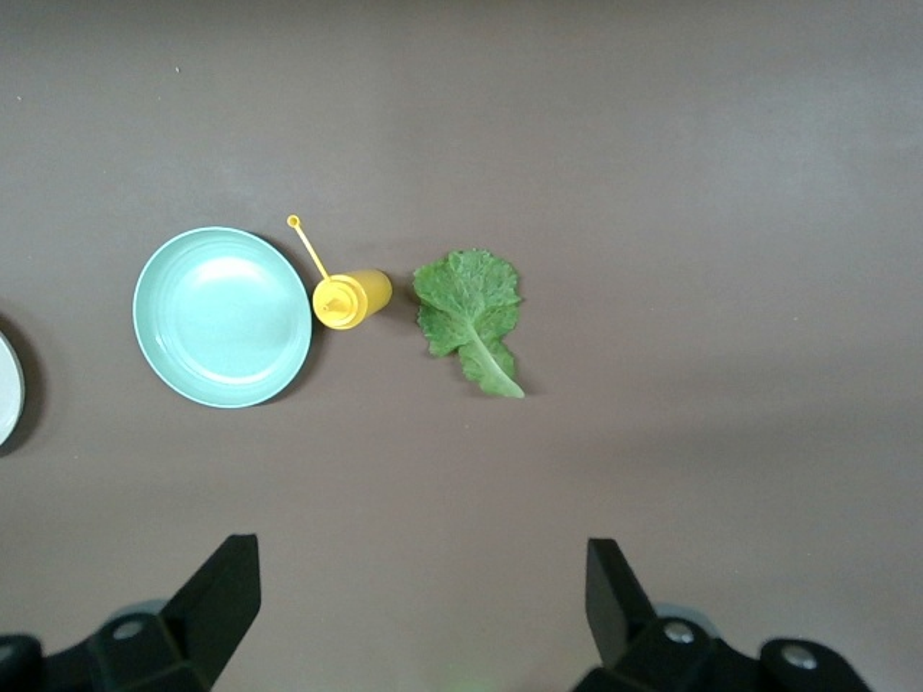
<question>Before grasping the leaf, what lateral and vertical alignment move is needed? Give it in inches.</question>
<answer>right 0.8 in and up 2.4 in</answer>
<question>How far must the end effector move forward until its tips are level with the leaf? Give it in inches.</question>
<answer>17.5 in</answer>
